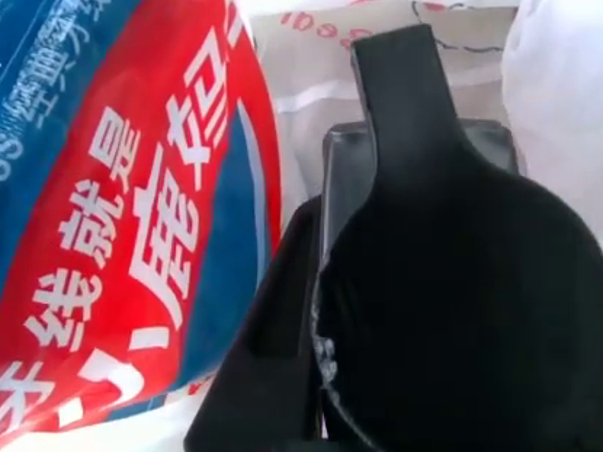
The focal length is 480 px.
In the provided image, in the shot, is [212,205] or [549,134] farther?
[549,134]

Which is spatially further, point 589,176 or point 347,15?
point 347,15

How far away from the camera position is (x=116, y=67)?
0.094 meters

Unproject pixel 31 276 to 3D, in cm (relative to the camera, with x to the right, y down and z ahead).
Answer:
(-4.3, 0.8, 8.2)

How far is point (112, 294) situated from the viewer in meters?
0.099

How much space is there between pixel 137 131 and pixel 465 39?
0.178 metres

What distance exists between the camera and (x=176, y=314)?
0.401 ft

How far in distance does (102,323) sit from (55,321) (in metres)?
0.011

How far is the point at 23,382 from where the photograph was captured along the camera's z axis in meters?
0.083

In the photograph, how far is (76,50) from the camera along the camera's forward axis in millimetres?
85

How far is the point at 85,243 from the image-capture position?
0.300ft

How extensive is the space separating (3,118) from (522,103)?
0.173m

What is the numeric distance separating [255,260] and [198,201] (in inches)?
1.30

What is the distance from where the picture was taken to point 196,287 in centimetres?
13.2

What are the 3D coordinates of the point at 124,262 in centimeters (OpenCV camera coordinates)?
(-3.5, 0.7, 10.2)

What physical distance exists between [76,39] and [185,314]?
6.9 centimetres

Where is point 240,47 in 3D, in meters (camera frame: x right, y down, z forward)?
(-0.018, -0.054, 0.147)

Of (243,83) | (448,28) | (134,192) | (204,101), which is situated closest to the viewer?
(134,192)

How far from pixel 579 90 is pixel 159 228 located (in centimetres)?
14.8

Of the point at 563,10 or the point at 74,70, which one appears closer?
the point at 74,70

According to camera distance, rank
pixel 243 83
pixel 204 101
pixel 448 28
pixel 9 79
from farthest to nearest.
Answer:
pixel 448 28
pixel 243 83
pixel 204 101
pixel 9 79

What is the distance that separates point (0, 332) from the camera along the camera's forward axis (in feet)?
0.257

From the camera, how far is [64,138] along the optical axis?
0.280ft
